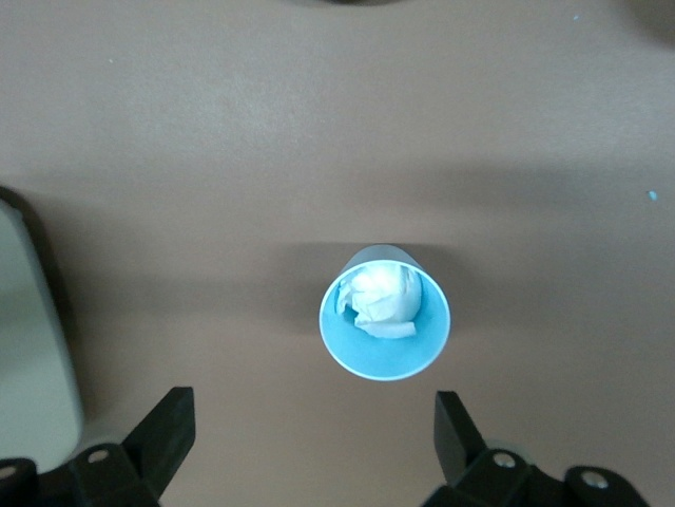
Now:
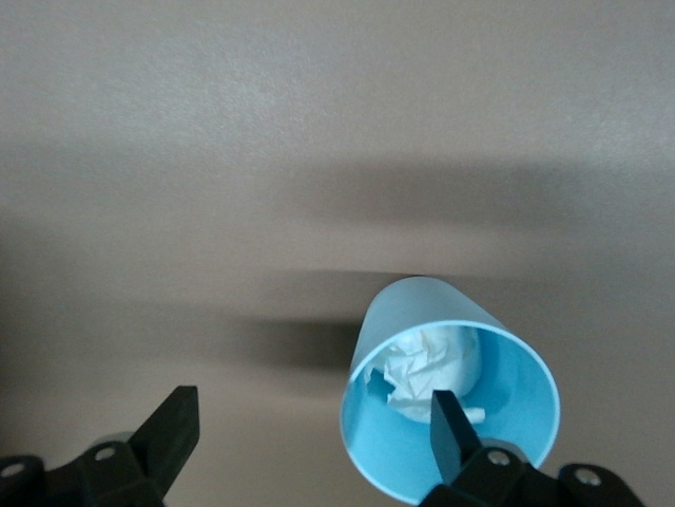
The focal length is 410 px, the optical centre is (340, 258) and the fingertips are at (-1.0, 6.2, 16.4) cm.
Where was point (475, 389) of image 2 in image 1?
[416, 315]
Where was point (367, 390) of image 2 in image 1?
[342, 317]
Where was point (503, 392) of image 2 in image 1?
[430, 315]
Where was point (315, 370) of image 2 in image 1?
[310, 315]
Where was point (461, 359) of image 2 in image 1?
[402, 294]
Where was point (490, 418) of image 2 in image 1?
[423, 334]
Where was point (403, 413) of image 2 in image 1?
[364, 329]
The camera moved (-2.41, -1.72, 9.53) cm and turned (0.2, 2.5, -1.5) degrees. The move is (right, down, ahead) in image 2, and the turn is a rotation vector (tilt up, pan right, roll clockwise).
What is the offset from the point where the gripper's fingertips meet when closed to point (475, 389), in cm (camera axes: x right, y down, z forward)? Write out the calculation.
Same point in image 1: (416, 315)
Lens distortion: small
Corrected for the turn = (416, 315) rotated by (-0.2, -2.5, 1.5) degrees = (396, 318)
Parallax in x = 396 - 475 = -79 px
Pixels from centre = 396 - 340 = 56 px
Depth = (focal length * move right - pixels from centre * move ahead) / parallax = (410 * (-2.41) - 56 * 9.53) / (-79) = (-988.1 - 533.68) / (-79) = -1521.78 / (-79) = 19.3 cm
Right of the camera = (x - centre x) * depth / focal length = (475 - 340) * 19.3 / 410 = 6.4 cm
Down from the camera = (y - centre y) * depth / focal length = (389 - 258) * 19.3 / 410 = 6.2 cm
From the fingertips = (right, down, depth) - fingertips = (6.4, 6.2, 19.3) - (-1.0, 6.2, 16.4) = (7.4, 0.0, 2.9) cm
Would closing now pinch that exact spot? no
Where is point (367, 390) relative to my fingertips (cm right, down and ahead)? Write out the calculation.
Same point in image 1: (342, 317)
Lens distortion: small
Corrected for the turn = (342, 317) rotated by (-0.2, -2.5, 1.5) degrees = (323, 318)
Parallax in y = 318 - 390 = -72 px
Pixels from centre = 318 - 258 = 60 px
Depth = (focal length * move down - pixels from centre * move ahead) / parallax = (410 * (-1.72) - 60 * 9.53) / (-72) = (-705.2 - 571.8) / (-72) = -1277 / (-72) = 17.7 cm
Right of the camera = (x - centre x) * depth / focal length = (367 - 340) * 17.7 / 410 = 1.2 cm
Down from the camera = (y - centre y) * depth / focal length = (390 - 258) * 17.7 / 410 = 5.7 cm
From the fingertips = (right, down, depth) - fingertips = (1.2, 5.7, 17.7) - (-1.0, 6.2, 16.4) = (2.2, -0.5, 1.3) cm
Would closing now pinch that exact spot? maybe
